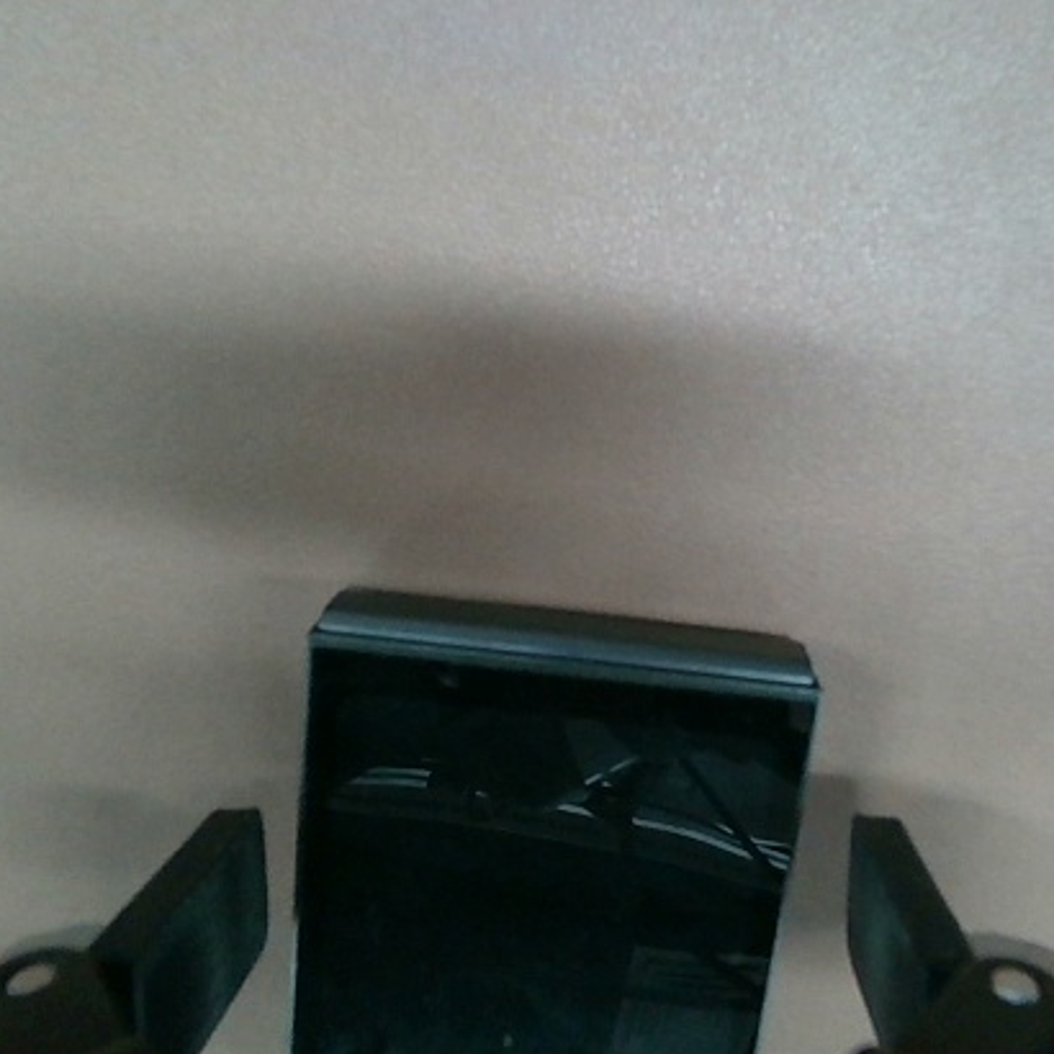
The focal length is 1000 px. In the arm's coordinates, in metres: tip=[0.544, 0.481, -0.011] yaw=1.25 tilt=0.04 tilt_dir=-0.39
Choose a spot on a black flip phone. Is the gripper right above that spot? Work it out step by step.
Black flip phone: pixel (548, 883)
Spot straight below the gripper: (565, 836)
Gap right in the image ≈ -0.001 m
Gap up in the image ≈ 0.007 m (measured in the arm's xy plane; from this camera angle, the point appears below the landing spot)
Image right, in the arm's axes = (cos(yaw), sin(yaw)) = (cos(1.25), sin(1.25)) = (0.315, 0.949)
Image up, in the arm's axes = (-sin(yaw), cos(yaw)) = (-0.949, 0.315)
Move = gap right × image right + gap up × image up = -0.001 × (0.315, 0.949) + 0.007 × (-0.949, 0.315) = (-0.007, 0.001) m
Target = tip + move = (0.544, 0.481) + (-0.007, 0.001) = (0.537, 0.482) m
Length of the move = √((-0.007)² + 0.001²) = 0.007 m
Lined up (within 0.02 m)? 0.007 < 0.02, so yes
